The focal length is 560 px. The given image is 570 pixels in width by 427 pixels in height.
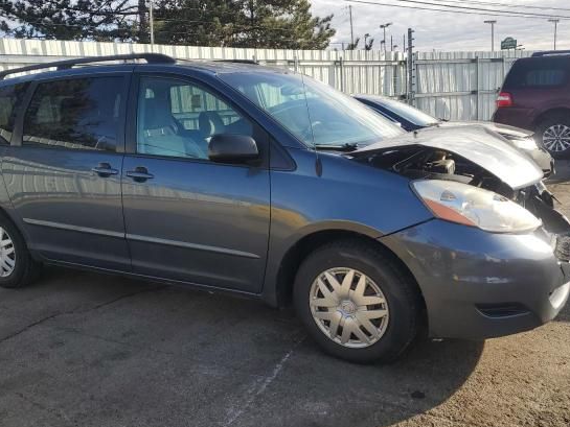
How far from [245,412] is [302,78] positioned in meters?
2.59

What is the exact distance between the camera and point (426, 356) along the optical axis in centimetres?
332

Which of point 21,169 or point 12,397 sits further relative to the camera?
point 21,169

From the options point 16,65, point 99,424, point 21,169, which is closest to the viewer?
point 99,424

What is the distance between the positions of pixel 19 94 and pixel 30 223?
1.07 m

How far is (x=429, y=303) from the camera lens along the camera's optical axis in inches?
117

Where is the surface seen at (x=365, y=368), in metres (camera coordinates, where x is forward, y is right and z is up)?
(3.20, 0.46, -0.88)

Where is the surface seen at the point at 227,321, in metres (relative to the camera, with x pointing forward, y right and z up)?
(3.96, -0.41, -0.76)

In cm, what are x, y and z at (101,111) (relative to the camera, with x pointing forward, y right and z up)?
(400, -133, 74)

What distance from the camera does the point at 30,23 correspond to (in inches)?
908

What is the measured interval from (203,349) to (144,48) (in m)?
8.36

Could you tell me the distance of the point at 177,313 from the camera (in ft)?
13.6

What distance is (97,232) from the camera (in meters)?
4.03

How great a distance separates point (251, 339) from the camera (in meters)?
3.65

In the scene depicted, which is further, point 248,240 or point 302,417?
point 248,240

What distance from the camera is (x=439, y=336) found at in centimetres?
302

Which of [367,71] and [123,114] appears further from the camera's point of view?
[367,71]

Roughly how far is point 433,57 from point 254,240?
46.6ft

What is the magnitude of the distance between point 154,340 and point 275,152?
1499 millimetres

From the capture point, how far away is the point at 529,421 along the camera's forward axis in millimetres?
2665

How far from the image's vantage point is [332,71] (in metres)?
13.9

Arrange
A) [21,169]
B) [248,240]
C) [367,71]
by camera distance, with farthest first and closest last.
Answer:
[367,71], [21,169], [248,240]

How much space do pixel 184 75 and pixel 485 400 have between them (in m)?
2.65
